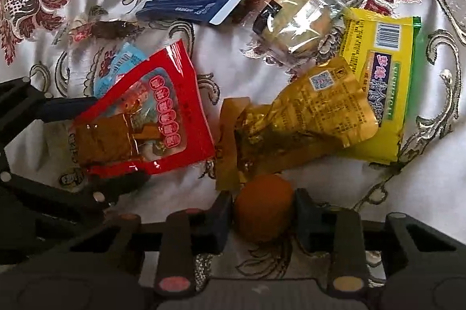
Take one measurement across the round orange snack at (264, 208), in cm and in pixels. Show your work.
Real span ≈ 3.3 cm
Edges: (264, 174), (264, 243)
Span in the image = 243 - 174 = 69 px
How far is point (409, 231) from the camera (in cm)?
7.9
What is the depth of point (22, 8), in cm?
24.0
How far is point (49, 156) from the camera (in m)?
0.224
